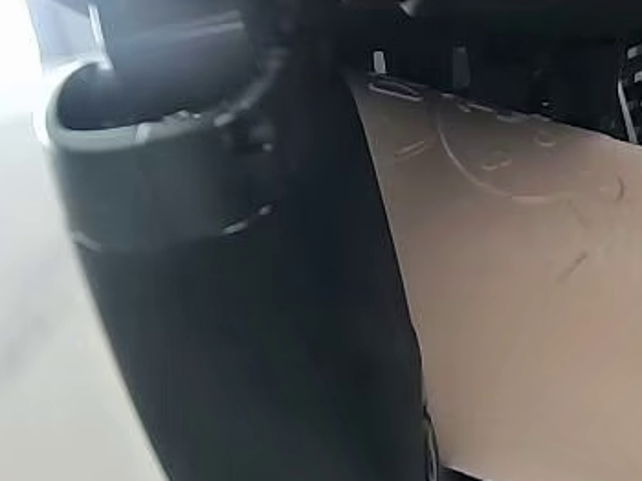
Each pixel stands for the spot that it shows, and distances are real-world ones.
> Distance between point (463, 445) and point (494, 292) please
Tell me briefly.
Straight-line distance, point (463, 445) to point (494, 292): 0.026 m.
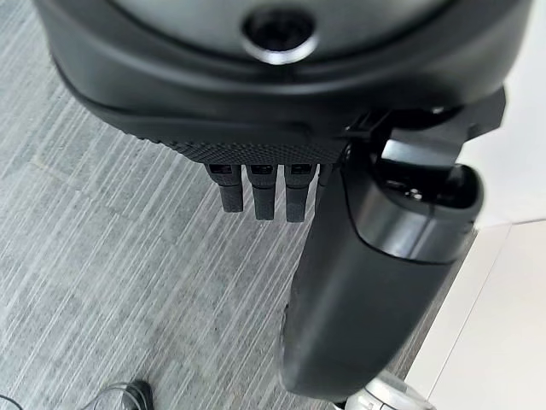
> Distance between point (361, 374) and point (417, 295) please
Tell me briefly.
Straight-line distance, point (361, 374) to point (417, 295): 0.046 m.
